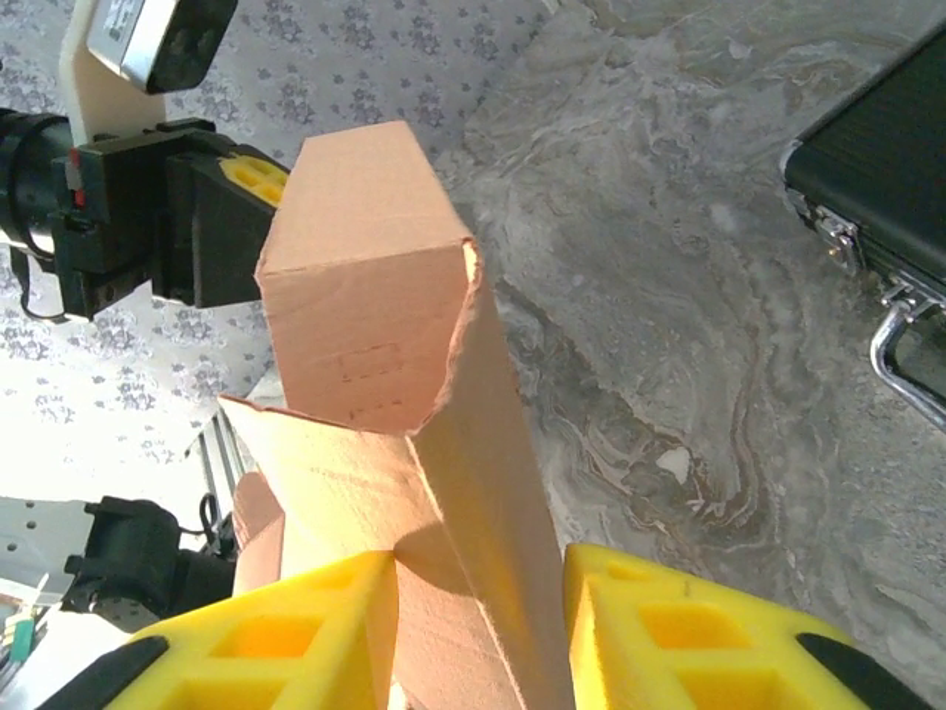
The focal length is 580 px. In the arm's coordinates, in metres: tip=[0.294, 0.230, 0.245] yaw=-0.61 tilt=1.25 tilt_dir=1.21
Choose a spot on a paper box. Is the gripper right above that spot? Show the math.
Paper box: at (399, 451)
Going straight down, the gripper lands at: (481, 574)
Offset right in the image ≈ 0.010 m, ignoring height (the point only appears left of the landing spot because of the viewpoint)
Offset up in the image ≈ 0.005 m
Image right, in the arm's axes = (cos(yaw), sin(yaw)) = (cos(-0.61), sin(-0.61)) = (0.820, -0.573)
Image up, in the arm's axes = (-sin(yaw), cos(yaw)) = (0.573, 0.820)
Move = offset right × image right + offset up × image up = 0.010 × (0.820, -0.573) + 0.005 × (0.573, 0.820) = (0.011, -0.002) m
New position = tip + move = (0.294, 0.230) + (0.011, -0.002) = (0.305, 0.228) m
Length of the move = √(0.011² + (-0.002)²) = 0.011 m
Lined up (within 0.02 m)? 0.011 < 0.02, so yes
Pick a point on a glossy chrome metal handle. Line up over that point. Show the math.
Glossy chrome metal handle: at (895, 324)
Going straight down, the gripper lands at: (481, 574)
Offset right in the image ≈ 0.099 m
Offset up in the image ≈ 0.152 m
Image right, in the arm's axes = (cos(yaw), sin(yaw)) = (cos(-0.61), sin(-0.61)) = (0.820, -0.573)
Image up, in the arm's axes = (-sin(yaw), cos(yaw)) = (0.573, 0.820)
Move = offset right × image right + offset up × image up = 0.099 × (0.820, -0.573) + 0.152 × (0.573, 0.820) = (0.168, 0.068) m
New position = tip + move = (0.294, 0.230) + (0.168, 0.068) = (0.462, 0.298) m
Length of the move = √(0.168² + 0.068²) = 0.181 m
Lined up already (within 0.02 m)? 0.181 ≥ 0.02, so no
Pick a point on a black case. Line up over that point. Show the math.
Black case: at (865, 170)
Going straight down, the gripper lands at: (481, 574)
Offset right in the image ≈ 0.118 m
Offset up in the image ≈ 0.210 m
Image right, in the arm's axes = (cos(yaw), sin(yaw)) = (cos(-0.61), sin(-0.61)) = (0.820, -0.573)
Image up, in the arm's axes = (-sin(yaw), cos(yaw)) = (0.573, 0.820)
Move = offset right × image right + offset up × image up = 0.118 × (0.820, -0.573) + 0.210 × (0.573, 0.820) = (0.217, 0.105) m
New position = tip + move = (0.294, 0.230) + (0.217, 0.105) = (0.511, 0.335) m
Length of the move = √(0.217² + 0.105²) = 0.241 m
Lined up already (within 0.02 m)? 0.241 ≥ 0.02, so no
